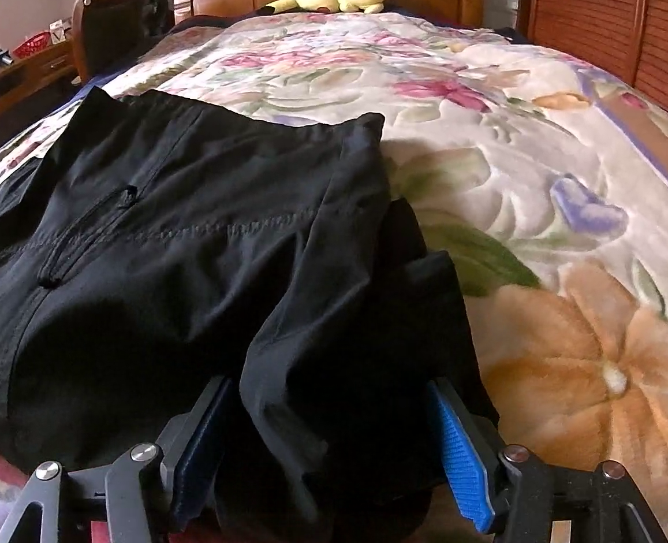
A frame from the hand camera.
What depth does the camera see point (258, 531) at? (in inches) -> About 3.7 inches.
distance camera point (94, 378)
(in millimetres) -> About 114 millimetres.
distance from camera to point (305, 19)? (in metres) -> About 1.078 metres.
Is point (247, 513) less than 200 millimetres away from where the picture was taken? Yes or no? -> Yes.
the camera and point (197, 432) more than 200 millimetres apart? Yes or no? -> No.
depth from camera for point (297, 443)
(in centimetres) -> About 8.7 centimetres.
